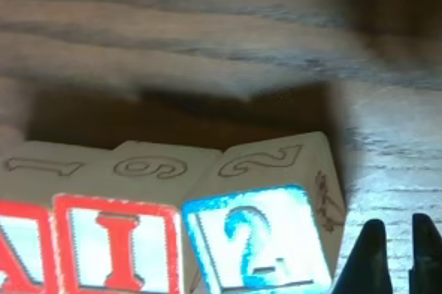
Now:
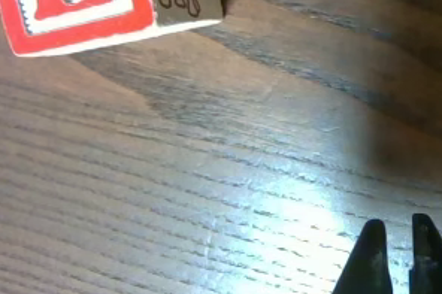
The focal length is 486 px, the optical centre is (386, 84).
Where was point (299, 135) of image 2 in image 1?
out of view
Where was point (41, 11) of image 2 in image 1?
out of view
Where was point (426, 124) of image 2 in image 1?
out of view
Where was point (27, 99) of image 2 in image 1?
out of view
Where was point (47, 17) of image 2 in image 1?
out of view
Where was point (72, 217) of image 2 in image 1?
out of view
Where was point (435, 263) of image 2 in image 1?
on the gripper
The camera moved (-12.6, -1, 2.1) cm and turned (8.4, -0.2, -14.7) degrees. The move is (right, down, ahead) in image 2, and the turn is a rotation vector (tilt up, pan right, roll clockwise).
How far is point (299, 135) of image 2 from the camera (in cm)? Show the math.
Same point in image 1: out of view, so can't triangulate
Estimated depth ≈ 11.9 cm
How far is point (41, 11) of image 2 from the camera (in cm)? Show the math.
Same point in image 1: out of view, so can't triangulate
Estimated depth ≈ 8.9 cm
